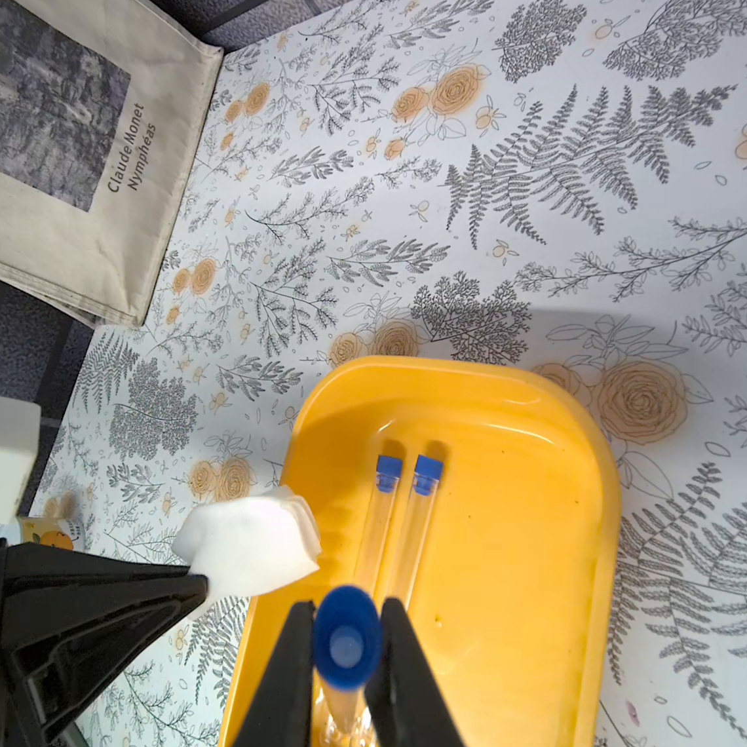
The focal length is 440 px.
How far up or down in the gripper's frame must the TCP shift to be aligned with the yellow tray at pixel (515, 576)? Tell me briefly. Move 10.0 cm down.
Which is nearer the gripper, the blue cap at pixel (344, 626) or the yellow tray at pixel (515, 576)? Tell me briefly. Looks like the blue cap.
